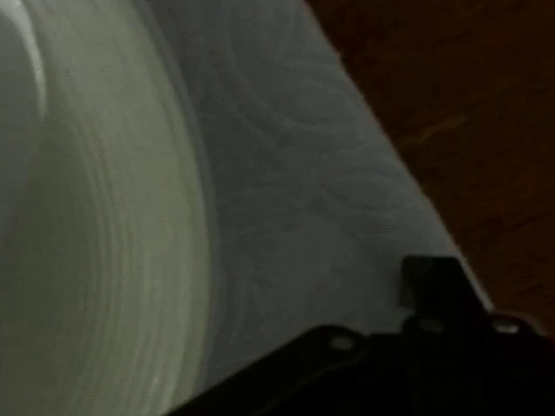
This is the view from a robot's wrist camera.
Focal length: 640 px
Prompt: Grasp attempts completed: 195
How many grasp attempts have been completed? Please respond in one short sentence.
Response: A total of 195 grasp attempts have been completed.

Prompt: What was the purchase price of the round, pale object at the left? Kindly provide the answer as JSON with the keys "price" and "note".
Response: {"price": null, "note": "The price cannot be determined from the photo."}

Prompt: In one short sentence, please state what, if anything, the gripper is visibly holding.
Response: The gripper is not visibly holding anything.

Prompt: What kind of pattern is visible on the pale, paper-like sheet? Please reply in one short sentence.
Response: The sheet bears a faint embossed pattern of curved, swirling lines.

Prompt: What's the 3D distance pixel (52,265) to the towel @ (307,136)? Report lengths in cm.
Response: 6.9 centimetres

